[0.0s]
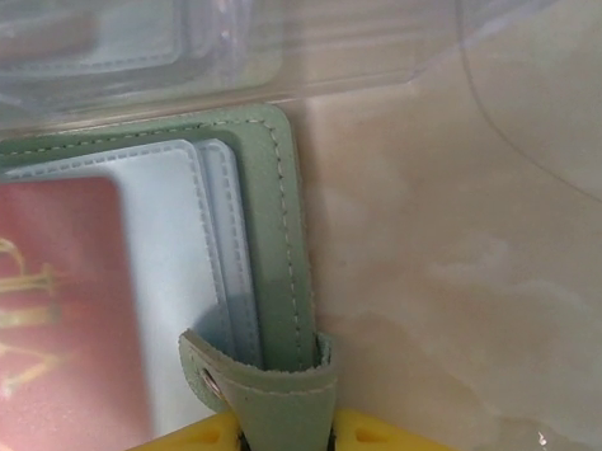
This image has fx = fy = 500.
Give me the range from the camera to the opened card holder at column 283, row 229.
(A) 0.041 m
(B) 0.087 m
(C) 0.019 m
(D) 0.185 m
B
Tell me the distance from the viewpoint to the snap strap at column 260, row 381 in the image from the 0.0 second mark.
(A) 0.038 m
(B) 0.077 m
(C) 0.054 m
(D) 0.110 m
B
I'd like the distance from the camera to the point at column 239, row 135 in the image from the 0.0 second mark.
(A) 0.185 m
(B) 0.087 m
B
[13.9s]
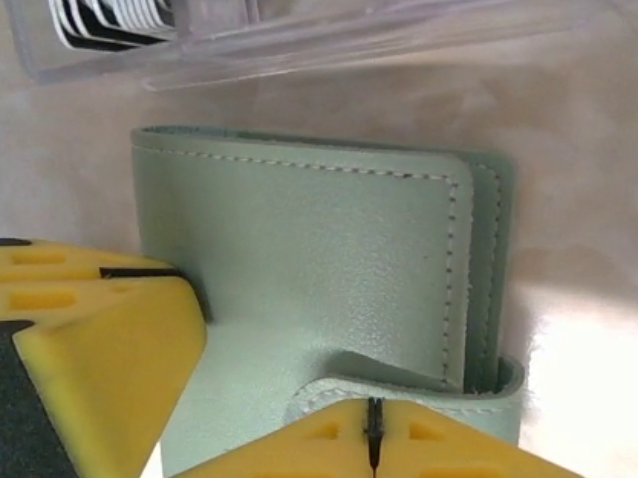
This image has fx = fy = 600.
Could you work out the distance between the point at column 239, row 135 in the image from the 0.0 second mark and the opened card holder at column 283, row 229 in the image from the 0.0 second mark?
0.018 m
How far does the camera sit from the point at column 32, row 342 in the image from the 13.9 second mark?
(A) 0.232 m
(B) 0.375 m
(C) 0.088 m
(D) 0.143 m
C
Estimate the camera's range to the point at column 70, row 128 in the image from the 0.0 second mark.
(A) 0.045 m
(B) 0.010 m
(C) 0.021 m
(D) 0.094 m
D
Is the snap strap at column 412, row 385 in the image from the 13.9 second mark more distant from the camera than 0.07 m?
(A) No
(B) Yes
B
